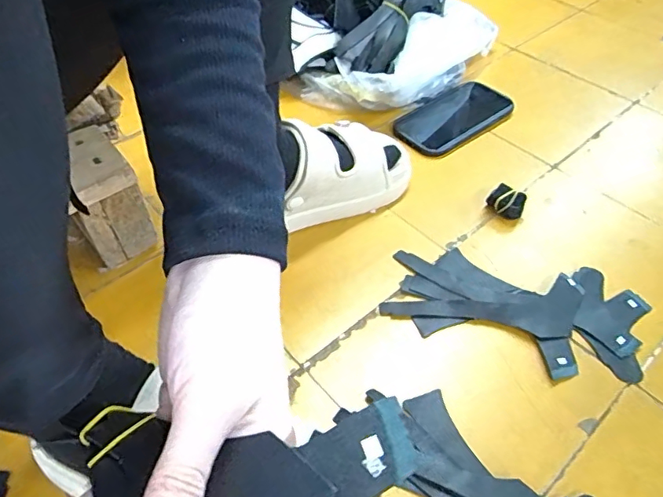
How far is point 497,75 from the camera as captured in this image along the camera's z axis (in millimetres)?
747

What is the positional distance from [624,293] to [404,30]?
16.65 inches

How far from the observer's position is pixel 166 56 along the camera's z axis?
244 millimetres

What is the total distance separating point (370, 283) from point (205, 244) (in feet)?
1.071

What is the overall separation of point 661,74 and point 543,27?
19.3 centimetres

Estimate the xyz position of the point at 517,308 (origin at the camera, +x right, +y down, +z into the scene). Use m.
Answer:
(0.175, 0.057, 0.495)

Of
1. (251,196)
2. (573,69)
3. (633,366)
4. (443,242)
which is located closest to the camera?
(251,196)

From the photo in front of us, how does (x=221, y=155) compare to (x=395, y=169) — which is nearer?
(x=221, y=155)

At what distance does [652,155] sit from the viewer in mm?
637

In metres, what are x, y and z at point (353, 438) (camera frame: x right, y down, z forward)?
(0.008, 0.067, 0.187)

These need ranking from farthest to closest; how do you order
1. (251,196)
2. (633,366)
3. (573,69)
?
(573,69) > (633,366) > (251,196)

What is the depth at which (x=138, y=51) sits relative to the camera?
249mm

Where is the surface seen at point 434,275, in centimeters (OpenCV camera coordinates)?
(10.3, 2.8, 52.8)

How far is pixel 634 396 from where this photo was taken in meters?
0.445

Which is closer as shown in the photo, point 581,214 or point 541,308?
point 541,308

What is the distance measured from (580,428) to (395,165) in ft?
1.041

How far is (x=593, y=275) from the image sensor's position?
51.9cm

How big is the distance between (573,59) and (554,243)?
37.4cm

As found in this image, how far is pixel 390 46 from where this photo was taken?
27.09 inches

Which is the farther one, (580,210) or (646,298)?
(580,210)

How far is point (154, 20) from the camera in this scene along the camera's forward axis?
24.6 centimetres

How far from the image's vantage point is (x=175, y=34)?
0.802 feet

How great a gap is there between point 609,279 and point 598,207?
0.346 ft
